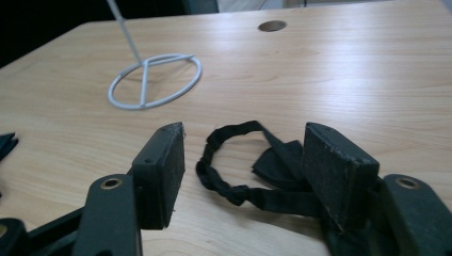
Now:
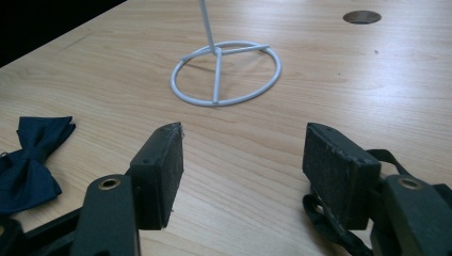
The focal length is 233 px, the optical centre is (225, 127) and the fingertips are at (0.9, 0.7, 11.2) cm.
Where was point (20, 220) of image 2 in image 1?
out of view
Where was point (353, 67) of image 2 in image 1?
[258, 65]
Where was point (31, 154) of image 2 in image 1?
out of view
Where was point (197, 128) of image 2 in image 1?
[127, 128]
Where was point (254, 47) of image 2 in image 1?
[180, 57]
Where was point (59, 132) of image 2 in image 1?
[0, 147]
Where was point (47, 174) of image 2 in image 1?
out of view
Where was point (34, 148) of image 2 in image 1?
out of view
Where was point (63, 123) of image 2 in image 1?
[5, 138]
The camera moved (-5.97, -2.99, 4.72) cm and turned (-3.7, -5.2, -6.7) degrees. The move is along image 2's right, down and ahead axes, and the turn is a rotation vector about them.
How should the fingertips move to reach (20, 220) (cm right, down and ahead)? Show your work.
Same point in image 1: out of view, so can't triangulate
Depth ≈ 18.7 cm
Right of the camera ≈ -16.6 cm
Down from the camera ≈ 7.5 cm
Offset = (right, down, depth) - fingertips = (-16.6, 7.5, 18.7) - (0.9, 0.7, 11.2) = (-17.5, 6.8, 7.5) cm
Between the fingers? no
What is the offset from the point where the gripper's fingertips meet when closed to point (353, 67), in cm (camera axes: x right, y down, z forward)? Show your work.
Same point in image 1: (258, 65)
Lens distortion: small
Without the rotation = (258, 65) rotated by (3.7, 5.2, 6.7) degrees = (289, 53)
Shift in x = 289 - 353 = -64 px
Pixels from centre = 289 - 225 = 64 px
Depth = (focal length · move right - pixels from centre · move ahead) / shift = (233 · (-5.97) - 64 · 4.72) / (-64) = (-1391.01 - 302.08) / (-64) = -1693.09 / (-64) = 26.5 cm
Right of the camera = (x - centre x) · depth / focal length = (353 - 225) · 26.5 / 233 = 14.6 cm
Down from the camera = (y - centre y) · depth / focal length = (67 - 127) · 26.5 / 233 = -6.8 cm
Offset = (right, down, depth) - fingertips = (14.6, -6.8, 26.5) - (0.9, 0.7, 11.2) = (13.7, -7.5, 15.3) cm
Between the fingers? no
